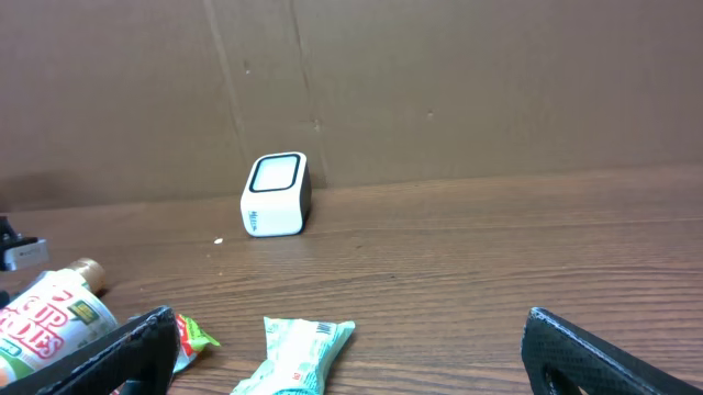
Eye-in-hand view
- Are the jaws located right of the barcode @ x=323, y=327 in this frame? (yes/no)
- Yes
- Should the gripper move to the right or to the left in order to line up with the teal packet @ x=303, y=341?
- Left
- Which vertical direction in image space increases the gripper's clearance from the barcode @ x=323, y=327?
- Up
